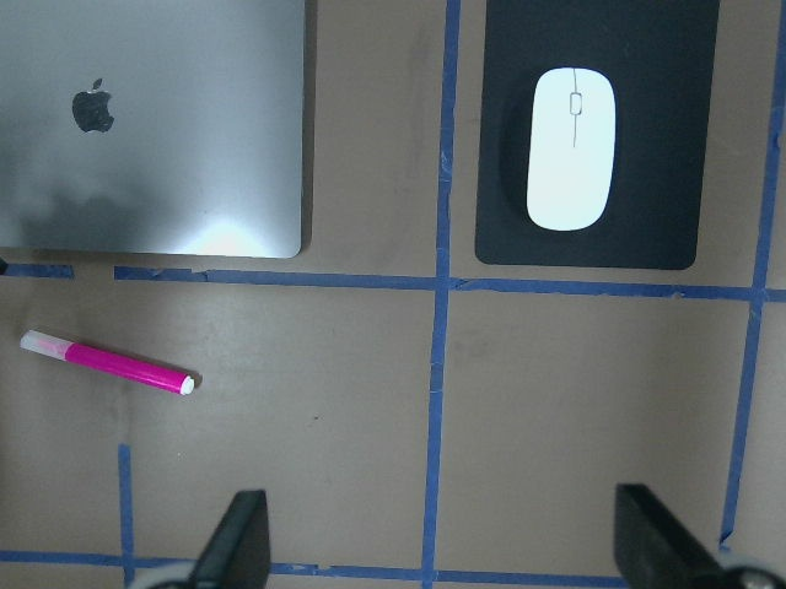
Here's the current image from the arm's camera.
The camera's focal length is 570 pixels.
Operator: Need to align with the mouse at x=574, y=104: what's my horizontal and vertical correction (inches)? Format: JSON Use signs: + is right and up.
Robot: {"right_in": 4.4, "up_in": 6.6}
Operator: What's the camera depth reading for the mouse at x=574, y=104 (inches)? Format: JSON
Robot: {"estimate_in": 15.5}
